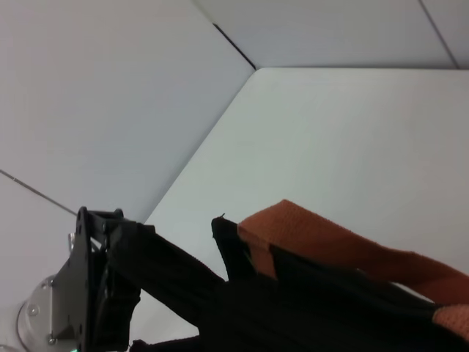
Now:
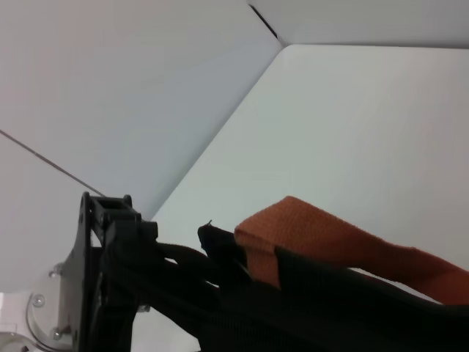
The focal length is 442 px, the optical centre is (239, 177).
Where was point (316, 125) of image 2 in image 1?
[285, 143]
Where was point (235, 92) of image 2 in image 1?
[210, 114]
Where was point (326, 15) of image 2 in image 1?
[291, 40]
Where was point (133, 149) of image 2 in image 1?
[112, 172]
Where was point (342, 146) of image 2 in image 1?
[309, 162]
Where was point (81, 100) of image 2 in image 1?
[59, 126]
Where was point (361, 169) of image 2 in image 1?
[326, 183]
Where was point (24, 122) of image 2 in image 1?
[3, 149]
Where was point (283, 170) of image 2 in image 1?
[256, 187]
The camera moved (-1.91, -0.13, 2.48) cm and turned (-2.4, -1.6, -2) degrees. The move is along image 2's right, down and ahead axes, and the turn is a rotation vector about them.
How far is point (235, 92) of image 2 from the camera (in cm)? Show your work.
Match in image 1: (210, 114)
Lens distortion: small
Without the rotation = (210, 114) rotated by (2.4, 1.6, 2) degrees = (225, 94)
Parallax in x = 225 - 235 = -10 px
Pixels from centre = 225 - 239 = -14 px
Depth = (focal length * move right - pixels from centre * move ahead) / parallax = (442 * (-1.91) - (-14) * 2.48) / (-10) = (-844.22 - (-34.72)) / (-10) = -809.5 / (-10) = 81.0 cm
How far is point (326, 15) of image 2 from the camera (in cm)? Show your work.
Match in image 1: (291, 40)
Lens distortion: small
Without the rotation = (291, 40) rotated by (2.4, 1.6, 2) degrees = (310, 21)
Parallax in x = 310 - 326 = -16 px
Pixels from centre = 310 - 239 = 71 px
Depth = (focal length * move right - pixels from centre * move ahead) / parallax = (442 * (-1.91) - 71 * 2.48) / (-16) = (-844.22 - 176.08) / (-16) = -1020.3 / (-16) = 63.8 cm
